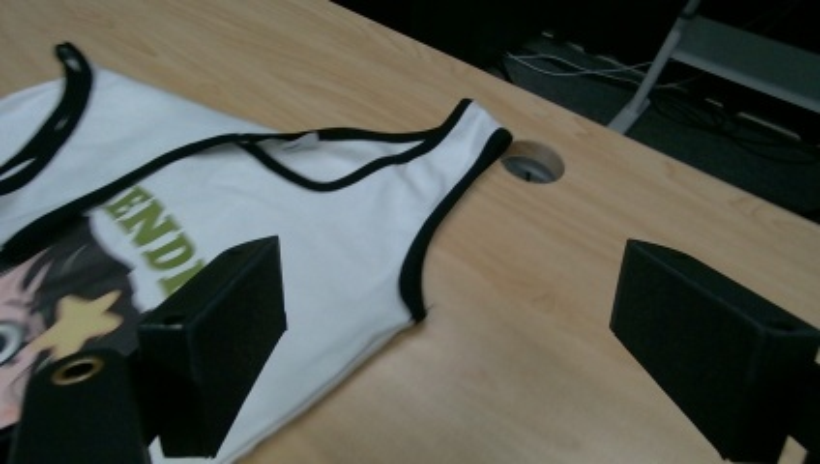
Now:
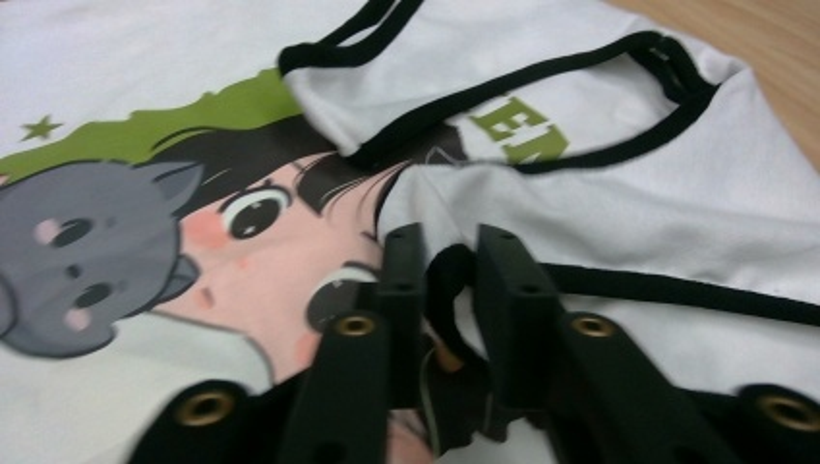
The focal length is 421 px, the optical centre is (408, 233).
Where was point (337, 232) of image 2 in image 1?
out of view
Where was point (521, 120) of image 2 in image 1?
[136, 201]
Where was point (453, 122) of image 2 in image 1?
[90, 213]
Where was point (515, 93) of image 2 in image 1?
[139, 183]
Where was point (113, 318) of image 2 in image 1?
out of view
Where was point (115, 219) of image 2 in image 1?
out of view
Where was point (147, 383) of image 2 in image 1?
out of view
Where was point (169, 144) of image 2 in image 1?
out of view
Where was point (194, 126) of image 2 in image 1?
out of view
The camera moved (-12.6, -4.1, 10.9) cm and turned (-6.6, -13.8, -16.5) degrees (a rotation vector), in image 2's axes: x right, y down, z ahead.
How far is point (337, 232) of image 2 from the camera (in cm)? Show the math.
In image 1: out of view, so can't triangulate
Depth ≈ 13.6 cm
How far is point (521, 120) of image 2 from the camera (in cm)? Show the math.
In image 1: (136, 201)
Lens distortion: small
Without the rotation = (136, 201) rotated by (6.6, 13.8, 16.5) degrees = (281, 102)
Parallax in x = 281 - 521 = -240 px
Pixels from centre = 281 - 408 = -127 px
Depth = (focal length * move right - pixels from centre * move ahead) / parallax = (421 * (-12.6) - (-127) * 10.9) / (-240) = (-5304.6 - (-1384.3)) / (-240) = -3920.3 / (-240) = 16.3 cm
